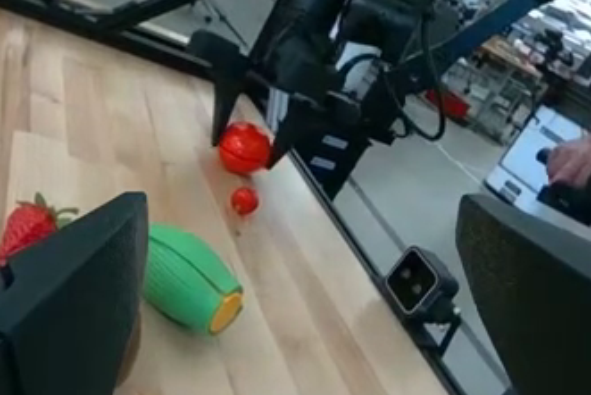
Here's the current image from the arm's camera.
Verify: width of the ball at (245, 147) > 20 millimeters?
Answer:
Yes
